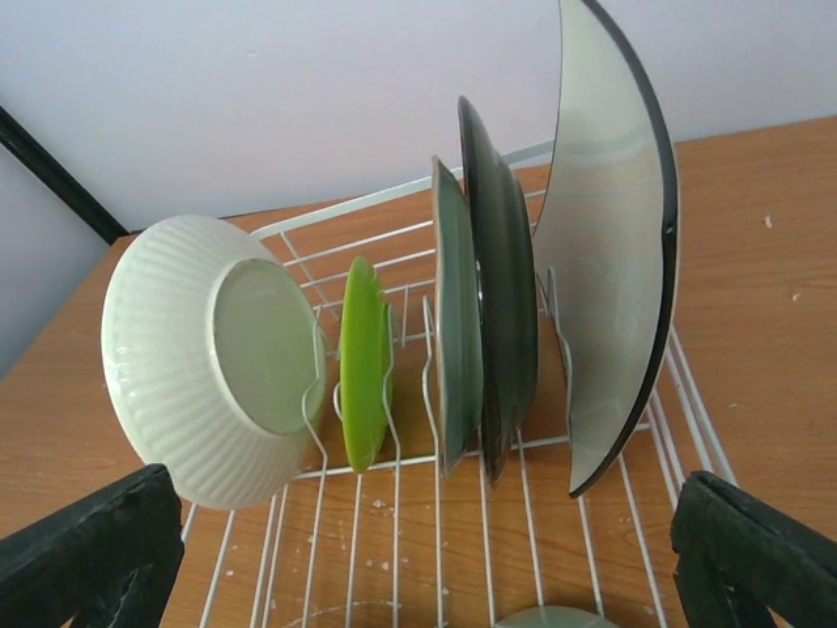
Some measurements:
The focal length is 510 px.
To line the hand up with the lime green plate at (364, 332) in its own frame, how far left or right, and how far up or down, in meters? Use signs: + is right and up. (-0.037, -0.083)
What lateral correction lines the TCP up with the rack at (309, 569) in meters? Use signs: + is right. -0.079
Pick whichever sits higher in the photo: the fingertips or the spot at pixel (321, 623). the fingertips
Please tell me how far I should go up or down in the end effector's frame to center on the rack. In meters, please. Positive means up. -0.248
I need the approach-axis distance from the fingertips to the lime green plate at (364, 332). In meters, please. 0.200
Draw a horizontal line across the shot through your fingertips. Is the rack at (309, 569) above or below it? below
